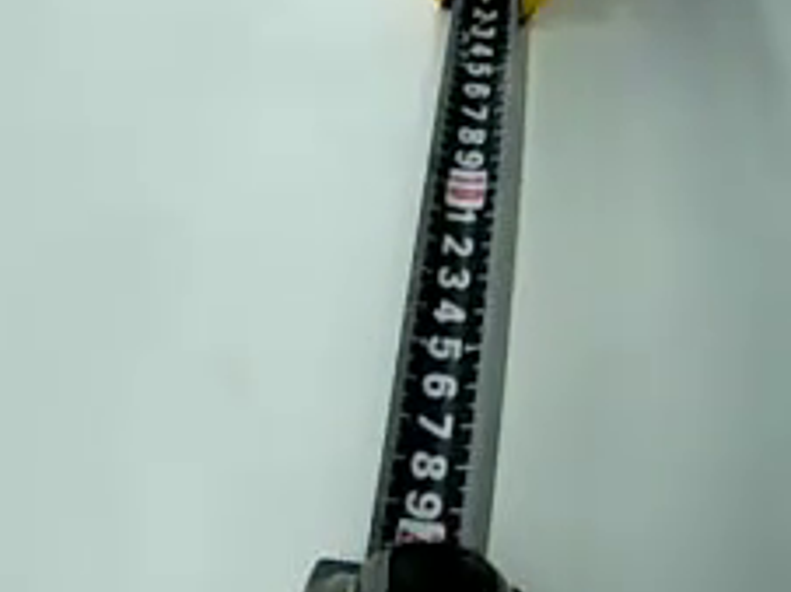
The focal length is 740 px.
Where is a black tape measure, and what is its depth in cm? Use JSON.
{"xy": [439, 471], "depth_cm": 18.0}
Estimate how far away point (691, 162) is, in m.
0.232
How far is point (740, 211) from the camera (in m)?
0.224
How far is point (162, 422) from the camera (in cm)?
18.5
